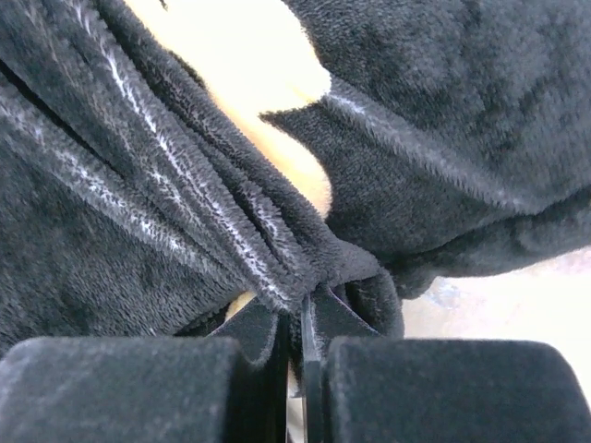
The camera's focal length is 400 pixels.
Query: Tell me the sideways offset of the pillowcase at [132, 185] relative to the end effector. Give it in cm. Positive means left.
Result: +4.6
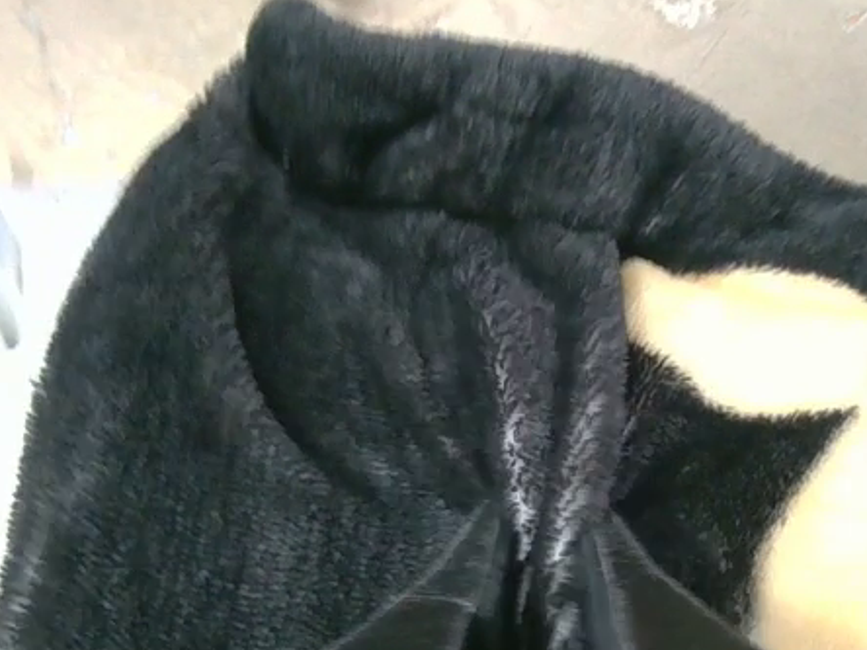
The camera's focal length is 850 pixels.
Query: Tell me the sideways offset of the pillowcase at [377, 336] relative to the end effector. Give it in cm. Count left as positive.
Result: +3.2
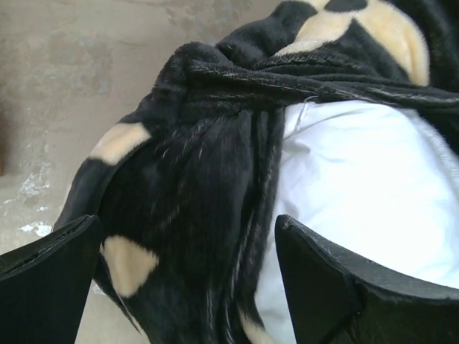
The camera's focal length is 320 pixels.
Query: Tell me the sideways offset of the pillowcase at [196, 188] relative to the end effector. Give it in cm. Positive means left.
Result: -0.4
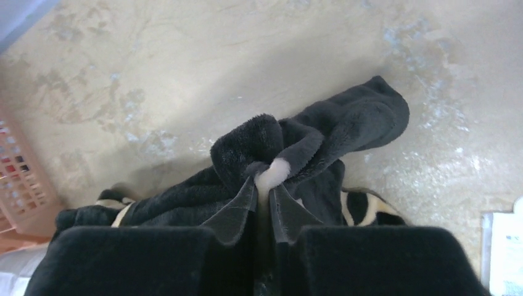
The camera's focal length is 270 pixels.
Query: Tell me the sideways offset of the white paper at [502, 246] relative to the end effector. Give it in cm. Positive means left.
Result: -27.9
